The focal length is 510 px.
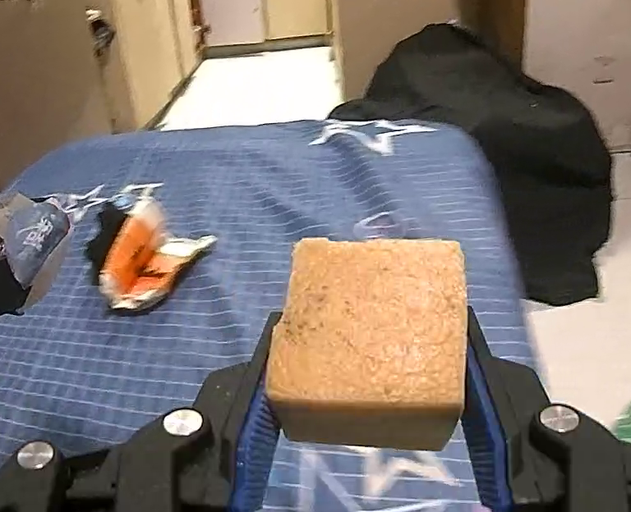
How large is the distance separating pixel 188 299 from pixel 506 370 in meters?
0.309

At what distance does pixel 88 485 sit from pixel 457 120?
119.5 cm

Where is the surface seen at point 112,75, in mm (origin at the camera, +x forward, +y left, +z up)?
(1680, 772, 645)

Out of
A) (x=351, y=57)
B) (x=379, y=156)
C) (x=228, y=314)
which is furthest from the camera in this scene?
(x=351, y=57)

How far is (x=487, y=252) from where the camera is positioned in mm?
375

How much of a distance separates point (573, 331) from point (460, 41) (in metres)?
0.953

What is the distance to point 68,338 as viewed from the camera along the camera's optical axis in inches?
13.50

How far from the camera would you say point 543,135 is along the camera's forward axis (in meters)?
1.132

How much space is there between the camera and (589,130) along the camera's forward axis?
3.850 ft

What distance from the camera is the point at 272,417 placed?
95 millimetres

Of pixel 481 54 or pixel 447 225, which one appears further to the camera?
pixel 481 54

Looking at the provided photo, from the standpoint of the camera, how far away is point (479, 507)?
21.9 cm

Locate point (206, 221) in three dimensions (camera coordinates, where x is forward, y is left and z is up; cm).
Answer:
(45.2, 9.9, 3.0)

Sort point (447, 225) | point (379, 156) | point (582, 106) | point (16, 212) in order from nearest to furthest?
1. point (16, 212)
2. point (447, 225)
3. point (379, 156)
4. point (582, 106)

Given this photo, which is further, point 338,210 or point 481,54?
point 481,54

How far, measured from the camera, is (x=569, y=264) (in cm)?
106.2

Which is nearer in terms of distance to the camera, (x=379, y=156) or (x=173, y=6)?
(x=379, y=156)

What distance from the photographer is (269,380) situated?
0.308 ft

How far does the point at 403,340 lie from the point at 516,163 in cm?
116.7

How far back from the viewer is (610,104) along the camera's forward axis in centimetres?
145.7

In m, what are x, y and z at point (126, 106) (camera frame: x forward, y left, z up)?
(1.772, 0.733, 0.552)

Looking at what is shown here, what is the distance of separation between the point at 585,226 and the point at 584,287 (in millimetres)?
212
